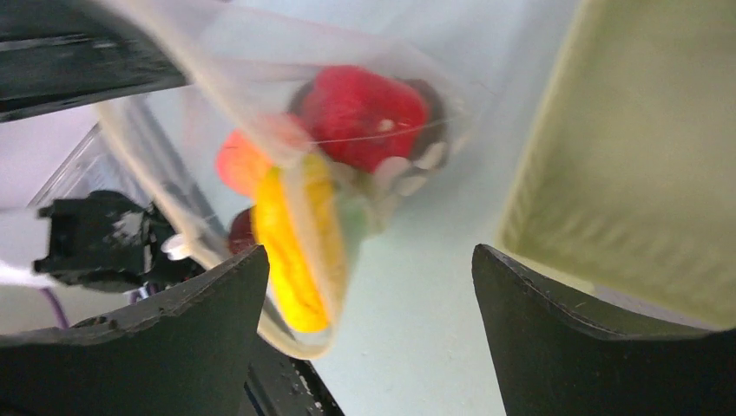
(1) depth from camera for the spot at (x=291, y=202)
Answer in mm. Tell me briefly.
Solution: Roughly 198 millimeters from the viewpoint.
(2) At what distance from the camera does the spot at (x=174, y=47) appear (mm)? Tell me briefly.
Solution: Approximately 158 millimeters.
(3) Is it the spot at (x=161, y=300) or the spot at (x=29, y=221) that's farther from the camera? Tell me briefly.
Solution: The spot at (x=29, y=221) is the more distant one.
